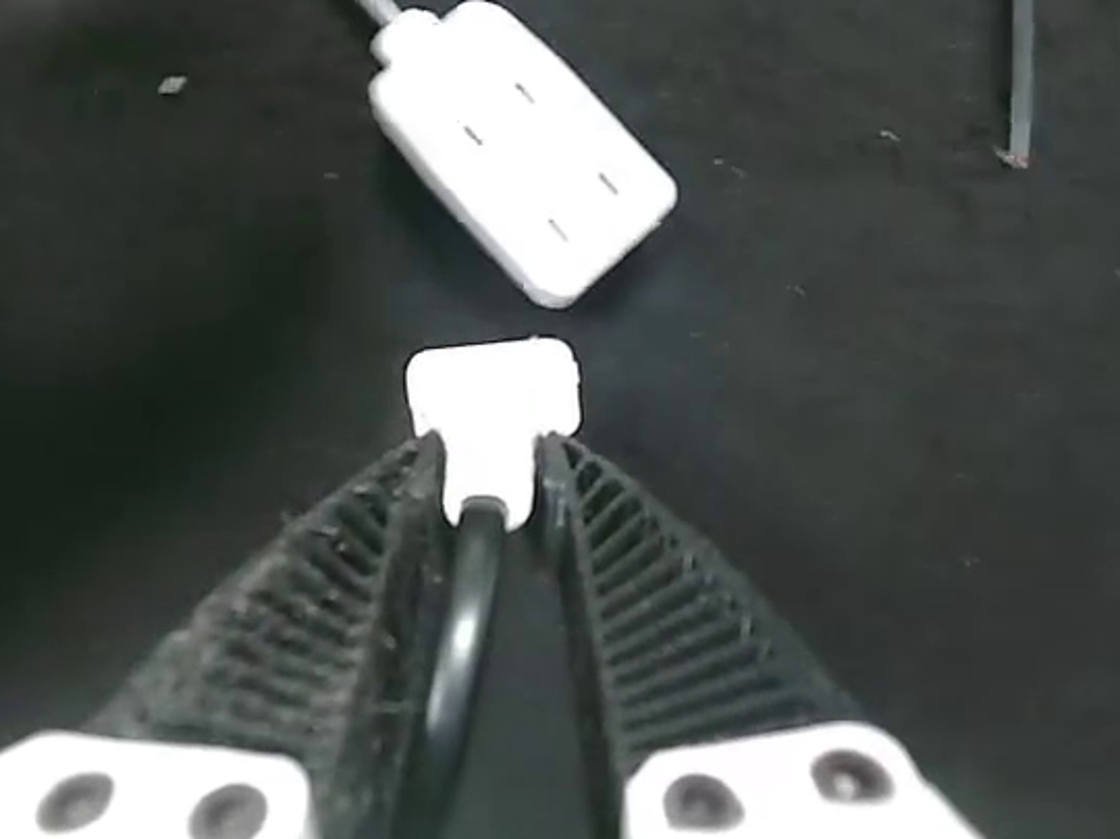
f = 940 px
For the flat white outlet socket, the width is 1.3 inches.
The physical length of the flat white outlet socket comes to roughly 2.3 inches.
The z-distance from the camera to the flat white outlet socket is 6.3 inches.
